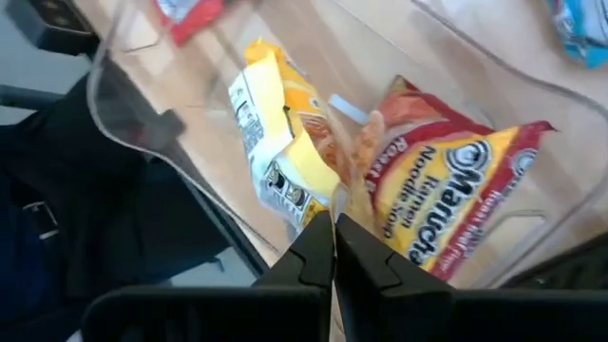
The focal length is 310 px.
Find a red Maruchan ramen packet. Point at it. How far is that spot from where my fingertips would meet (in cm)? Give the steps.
Where the fingertips would meet: at (333, 225), depth: about 10.9 cm
Red Maruchan ramen packet: at (442, 166), depth: about 17.7 cm
Ahead = object depth - fingertip depth = 17.7 - 10.9 = 6.8 cm
Right of the fingertips: about 6.9 cm
Down from the fingertips: about -2.2 cm
Total distance = sqrt(ahead^2 + right^2 + down^2) = sqrt(6.8^2 + 6.9^2 + (-2.2)^2) = 9.9 cm
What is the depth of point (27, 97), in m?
0.731
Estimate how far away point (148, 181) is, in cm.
62.9
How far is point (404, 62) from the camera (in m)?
0.242
